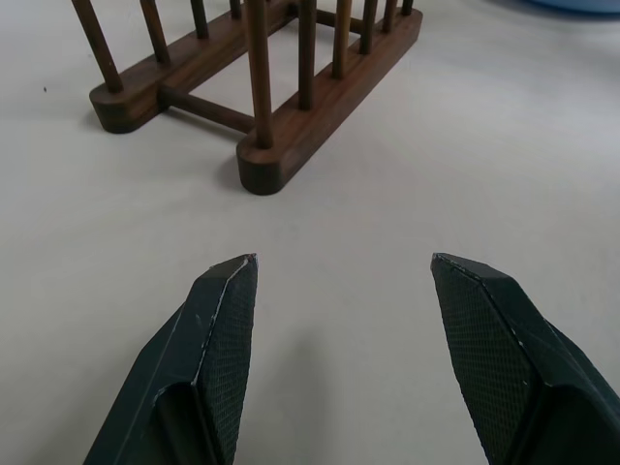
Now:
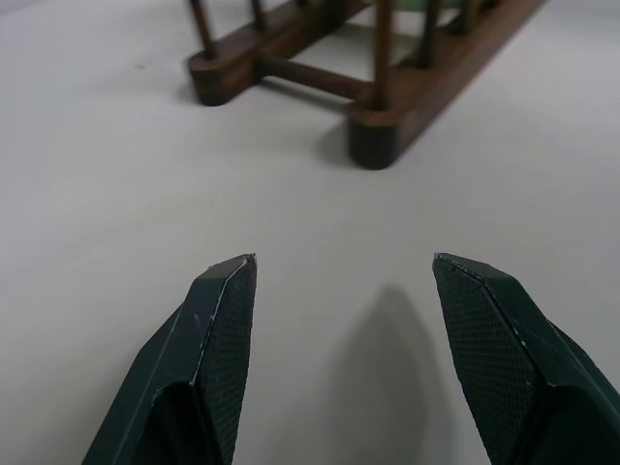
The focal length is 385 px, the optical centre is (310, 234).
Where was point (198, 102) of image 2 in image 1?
[104, 129]
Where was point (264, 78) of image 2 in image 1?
[169, 108]
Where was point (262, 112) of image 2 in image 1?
[166, 142]
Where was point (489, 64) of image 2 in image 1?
[362, 102]
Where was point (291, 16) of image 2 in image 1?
[191, 50]
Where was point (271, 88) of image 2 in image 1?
[176, 117]
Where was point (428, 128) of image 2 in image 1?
[308, 159]
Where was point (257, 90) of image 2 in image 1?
[162, 118]
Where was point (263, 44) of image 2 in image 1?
[166, 77]
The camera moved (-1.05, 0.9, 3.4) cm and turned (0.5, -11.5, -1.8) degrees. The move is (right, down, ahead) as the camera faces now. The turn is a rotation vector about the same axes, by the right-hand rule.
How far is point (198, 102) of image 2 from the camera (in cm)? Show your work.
Same point in image 1: (104, 129)
Lens distortion: small
Corrected for the turn = (104, 129) rotated by (-0.5, 11.5, 1.8) degrees = (198, 136)
Shift in y = 136 - 102 = 34 px
Pixels from centre = 136 - 234 = -98 px
Depth = (focal length × move down - pixels from centre × move ahead) / shift = (385 × 0.9 - (-98) × 3.4) / 34 = (346.5 - (-333.2)) / 34 = 679.7 / 34 = 20.0 cm
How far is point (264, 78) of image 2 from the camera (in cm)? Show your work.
Same point in image 1: (169, 108)
Lens distortion: small
Corrected for the turn = (169, 108) rotated by (-0.5, 11.5, 1.8) degrees = (256, 115)
Shift in y = 115 - 78 = 37 px
Pixels from centre = 115 - 234 = -119 px
Depth = (focal length × move down - pixels from centre × move ahead) / shift = (385 × 0.9 - (-119) × 3.4) / 37 = (346.5 - (-404.6)) / 37 = 751.1 / 37 = 20.3 cm
